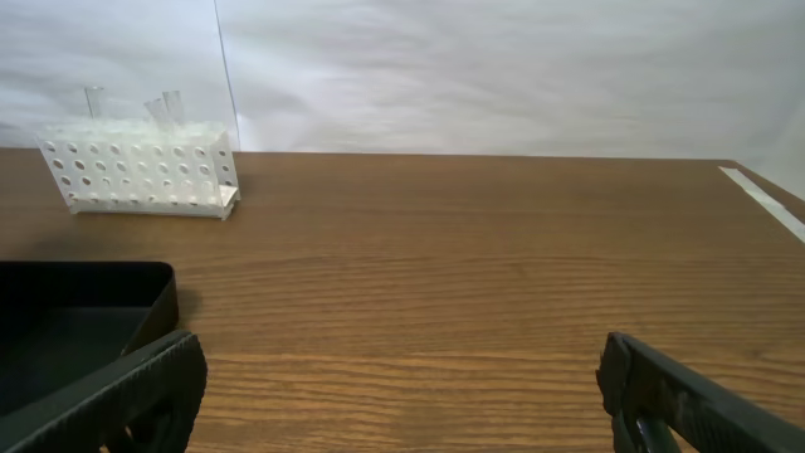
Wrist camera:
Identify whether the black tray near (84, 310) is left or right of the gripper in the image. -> left
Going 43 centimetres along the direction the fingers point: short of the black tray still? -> no
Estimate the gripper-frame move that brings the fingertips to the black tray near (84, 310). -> left by 26.4 centimetres / down by 14.4 centimetres / forward by 18.7 centimetres
